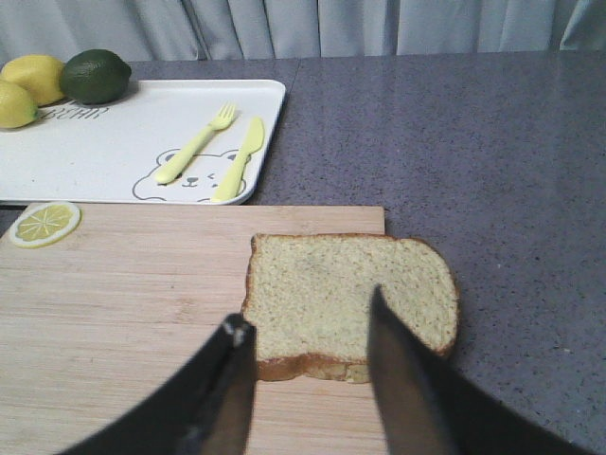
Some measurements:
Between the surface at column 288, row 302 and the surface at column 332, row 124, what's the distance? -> 0.291 m
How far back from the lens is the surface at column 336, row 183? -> 0.457 m
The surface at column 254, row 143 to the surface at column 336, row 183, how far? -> 0.112 m
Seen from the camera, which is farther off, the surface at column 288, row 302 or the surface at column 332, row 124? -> the surface at column 332, row 124
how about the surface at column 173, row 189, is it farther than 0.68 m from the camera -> no
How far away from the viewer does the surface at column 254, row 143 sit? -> 0.511 m
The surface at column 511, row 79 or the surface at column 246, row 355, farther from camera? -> the surface at column 511, row 79
